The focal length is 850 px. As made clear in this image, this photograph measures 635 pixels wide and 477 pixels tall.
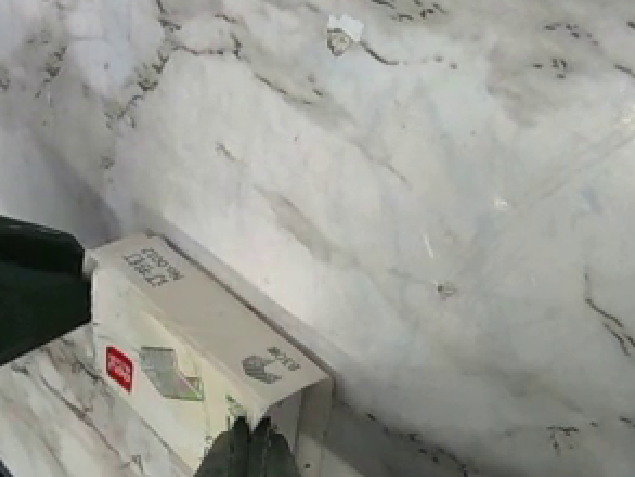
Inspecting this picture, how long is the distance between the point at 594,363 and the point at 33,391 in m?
0.214

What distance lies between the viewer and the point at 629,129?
0.094m

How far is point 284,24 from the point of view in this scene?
132 millimetres

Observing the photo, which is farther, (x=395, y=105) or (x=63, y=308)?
(x=63, y=308)

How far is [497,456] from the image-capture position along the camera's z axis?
0.121 metres

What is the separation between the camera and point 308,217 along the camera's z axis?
0.140m

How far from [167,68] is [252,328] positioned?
50 millimetres

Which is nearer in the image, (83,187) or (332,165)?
(332,165)

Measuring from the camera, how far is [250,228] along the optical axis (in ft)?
0.503

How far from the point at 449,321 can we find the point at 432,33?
0.039 metres

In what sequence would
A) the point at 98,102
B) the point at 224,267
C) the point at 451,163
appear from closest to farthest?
the point at 451,163
the point at 224,267
the point at 98,102

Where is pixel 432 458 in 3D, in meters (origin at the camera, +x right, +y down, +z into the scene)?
(0.018, 0.035, 0.132)

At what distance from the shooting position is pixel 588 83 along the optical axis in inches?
3.82

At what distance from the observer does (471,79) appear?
10.9 centimetres

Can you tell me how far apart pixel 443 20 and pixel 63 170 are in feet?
0.406

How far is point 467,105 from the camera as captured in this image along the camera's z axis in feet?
0.362

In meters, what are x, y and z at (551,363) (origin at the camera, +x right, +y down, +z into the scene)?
(0.030, 0.016, 0.110)

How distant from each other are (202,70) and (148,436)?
0.102m

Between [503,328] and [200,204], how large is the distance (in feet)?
0.233

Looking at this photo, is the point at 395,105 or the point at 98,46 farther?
the point at 98,46

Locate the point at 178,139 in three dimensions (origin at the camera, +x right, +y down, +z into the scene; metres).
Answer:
(-0.026, -0.018, 0.163)

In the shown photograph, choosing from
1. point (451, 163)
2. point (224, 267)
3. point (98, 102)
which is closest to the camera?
point (451, 163)

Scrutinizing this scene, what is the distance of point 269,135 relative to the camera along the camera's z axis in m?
0.142
